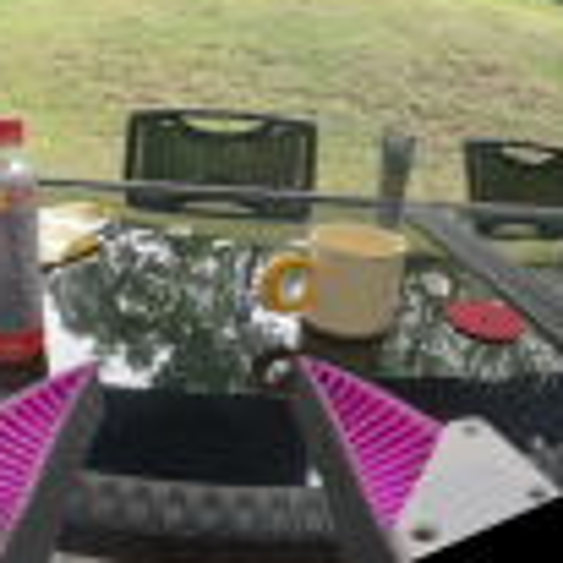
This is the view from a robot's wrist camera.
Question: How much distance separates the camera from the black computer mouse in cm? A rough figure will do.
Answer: not in the image

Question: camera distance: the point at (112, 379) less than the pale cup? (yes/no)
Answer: yes

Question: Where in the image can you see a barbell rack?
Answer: no barbell rack visible

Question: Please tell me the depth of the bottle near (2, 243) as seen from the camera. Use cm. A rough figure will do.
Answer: 27 cm

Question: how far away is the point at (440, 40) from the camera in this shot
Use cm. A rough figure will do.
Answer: 417 cm

